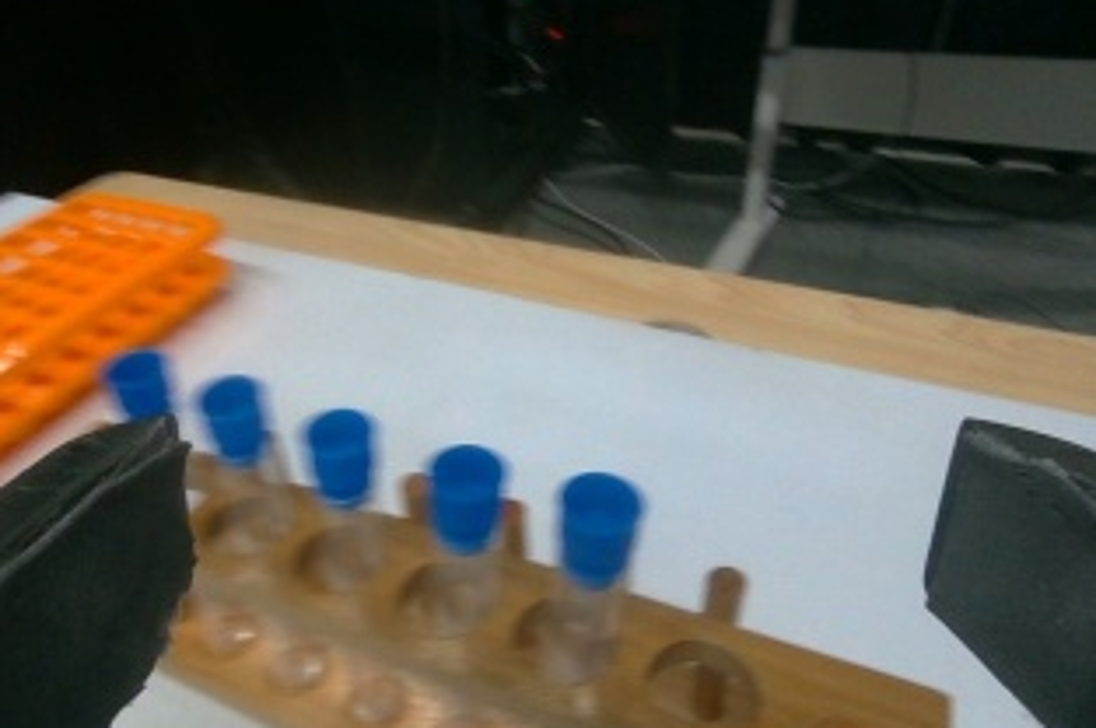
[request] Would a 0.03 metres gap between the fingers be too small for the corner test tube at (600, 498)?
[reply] nope
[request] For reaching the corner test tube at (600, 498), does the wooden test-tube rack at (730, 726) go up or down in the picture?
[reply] up
